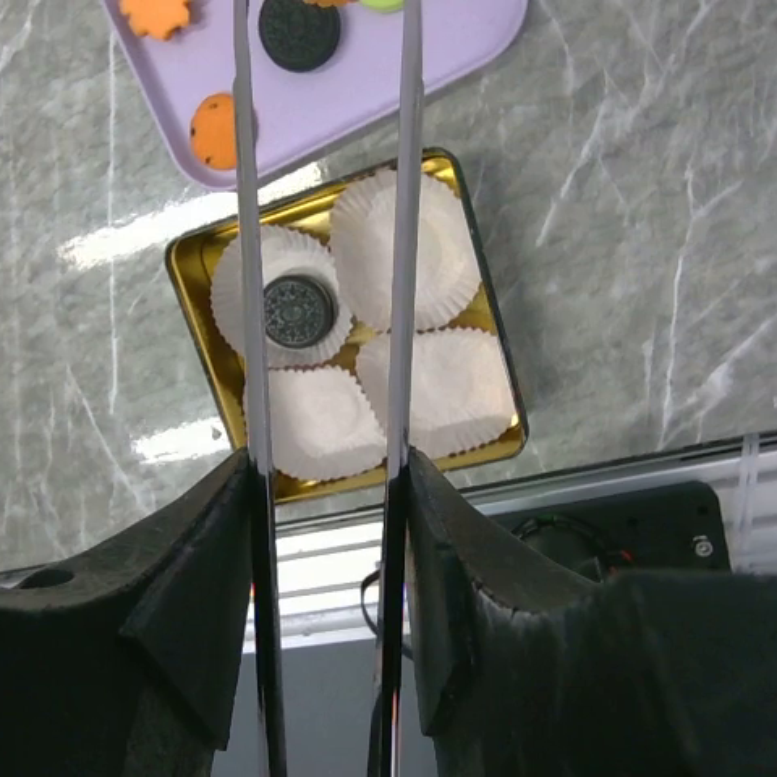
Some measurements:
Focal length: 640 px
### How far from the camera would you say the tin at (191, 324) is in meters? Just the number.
0.374

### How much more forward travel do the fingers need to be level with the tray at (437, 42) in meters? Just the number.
0.286

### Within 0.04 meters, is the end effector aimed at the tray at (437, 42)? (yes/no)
no

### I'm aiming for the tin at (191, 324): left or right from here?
left

